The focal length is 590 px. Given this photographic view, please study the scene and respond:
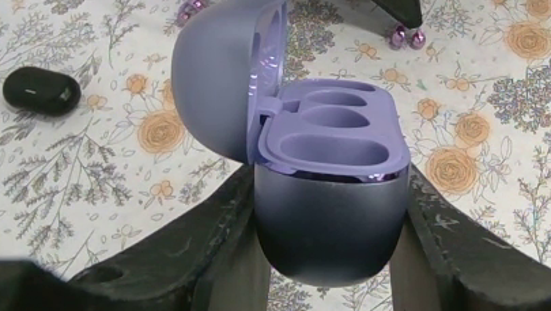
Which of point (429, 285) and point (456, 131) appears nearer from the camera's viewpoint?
point (429, 285)

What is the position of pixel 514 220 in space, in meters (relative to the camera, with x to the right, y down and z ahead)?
(0.178, 0.049, 0.425)

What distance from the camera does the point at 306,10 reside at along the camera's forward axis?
0.534 m

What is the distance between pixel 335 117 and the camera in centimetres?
11.8

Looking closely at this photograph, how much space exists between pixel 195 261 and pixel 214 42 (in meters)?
0.036

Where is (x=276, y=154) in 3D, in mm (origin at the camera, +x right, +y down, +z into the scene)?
(0, 0, 98)

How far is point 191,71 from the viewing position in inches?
3.88

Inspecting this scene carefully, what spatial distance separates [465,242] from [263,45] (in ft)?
0.187

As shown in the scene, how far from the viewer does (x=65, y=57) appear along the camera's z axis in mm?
546

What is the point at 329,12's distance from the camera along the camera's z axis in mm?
529

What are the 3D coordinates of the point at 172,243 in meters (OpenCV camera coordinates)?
(-0.015, 0.013, 0.091)

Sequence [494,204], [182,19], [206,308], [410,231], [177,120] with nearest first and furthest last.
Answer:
[206,308], [410,231], [494,204], [177,120], [182,19]

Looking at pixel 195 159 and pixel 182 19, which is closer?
pixel 195 159

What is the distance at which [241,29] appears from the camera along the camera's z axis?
0.323 ft

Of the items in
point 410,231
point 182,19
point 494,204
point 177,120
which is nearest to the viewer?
point 410,231

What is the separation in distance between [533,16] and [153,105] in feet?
1.137

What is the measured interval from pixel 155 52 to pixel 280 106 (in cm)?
44.0

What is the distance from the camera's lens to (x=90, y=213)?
476 millimetres

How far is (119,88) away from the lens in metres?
0.523

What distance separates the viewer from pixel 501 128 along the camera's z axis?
45.7 cm

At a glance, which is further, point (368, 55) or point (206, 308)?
point (368, 55)

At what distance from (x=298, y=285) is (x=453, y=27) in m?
0.262
